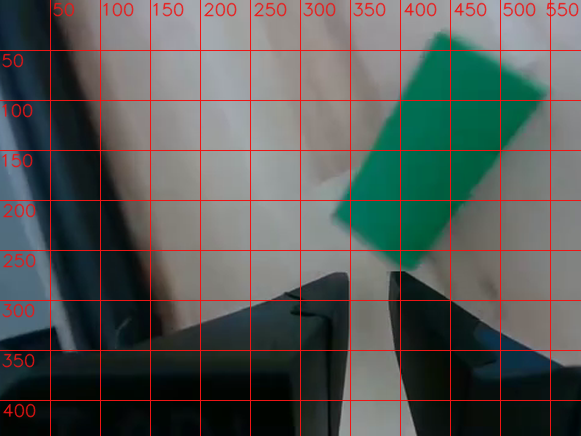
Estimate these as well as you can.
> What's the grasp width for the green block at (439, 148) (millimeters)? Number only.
29
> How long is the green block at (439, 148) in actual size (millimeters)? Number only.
58
